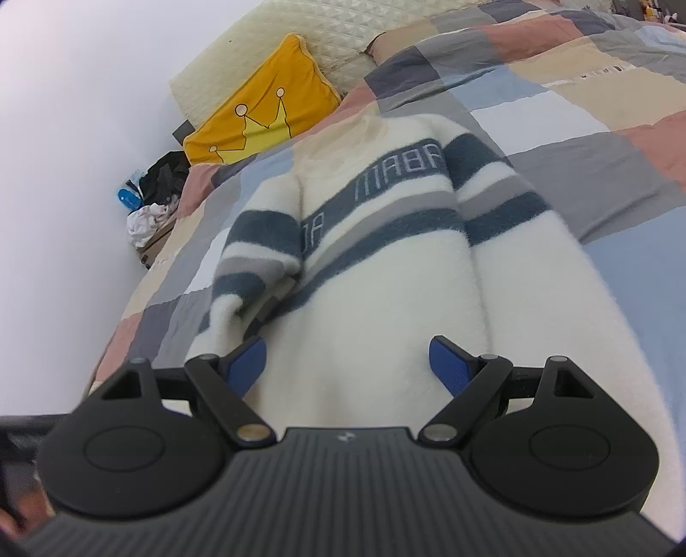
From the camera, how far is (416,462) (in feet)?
0.158

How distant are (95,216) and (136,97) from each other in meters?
0.614

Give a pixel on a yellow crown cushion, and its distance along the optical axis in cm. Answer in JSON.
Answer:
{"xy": [266, 112], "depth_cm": 93.8}

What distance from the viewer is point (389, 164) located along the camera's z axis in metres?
0.348

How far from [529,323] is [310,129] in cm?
80.4

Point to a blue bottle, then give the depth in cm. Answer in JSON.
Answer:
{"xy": [128, 197], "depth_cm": 126.3}

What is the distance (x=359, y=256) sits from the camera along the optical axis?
275 millimetres

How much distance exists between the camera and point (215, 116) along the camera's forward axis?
1016 millimetres

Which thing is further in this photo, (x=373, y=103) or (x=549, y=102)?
(x=373, y=103)

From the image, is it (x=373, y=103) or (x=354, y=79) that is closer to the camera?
(x=373, y=103)

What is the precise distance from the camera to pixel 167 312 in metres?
0.534

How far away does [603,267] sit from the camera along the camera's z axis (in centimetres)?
18.2

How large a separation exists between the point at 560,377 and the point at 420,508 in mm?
63

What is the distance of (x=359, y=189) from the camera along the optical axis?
0.358m

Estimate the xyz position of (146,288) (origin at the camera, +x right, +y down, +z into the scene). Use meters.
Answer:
(-0.541, 0.057, 0.724)

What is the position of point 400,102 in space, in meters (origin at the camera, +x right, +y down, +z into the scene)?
(0.110, -0.366, 0.643)

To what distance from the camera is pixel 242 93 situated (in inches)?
37.42

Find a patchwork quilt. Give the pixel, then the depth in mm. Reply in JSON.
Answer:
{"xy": [557, 99], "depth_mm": 380}

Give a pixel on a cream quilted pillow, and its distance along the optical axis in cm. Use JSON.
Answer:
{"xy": [309, 38], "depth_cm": 88.3}

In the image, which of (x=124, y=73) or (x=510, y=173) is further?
(x=124, y=73)

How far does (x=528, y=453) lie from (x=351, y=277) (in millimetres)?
220

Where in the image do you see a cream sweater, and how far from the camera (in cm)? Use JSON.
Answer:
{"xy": [386, 300], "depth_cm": 22.6}
